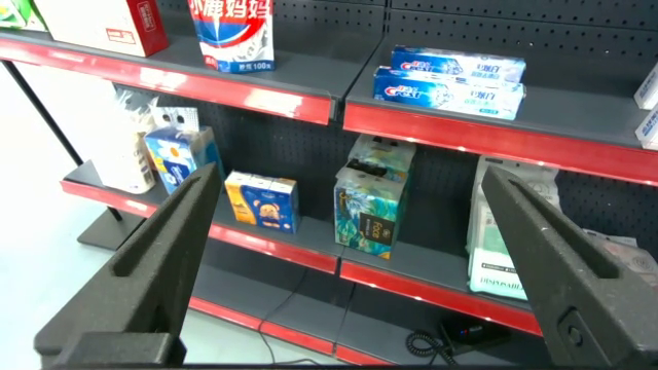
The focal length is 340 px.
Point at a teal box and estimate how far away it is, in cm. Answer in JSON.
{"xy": [183, 150], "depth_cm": 75.4}
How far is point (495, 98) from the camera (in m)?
0.452
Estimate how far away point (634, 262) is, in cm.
70.5
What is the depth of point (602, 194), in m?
0.761
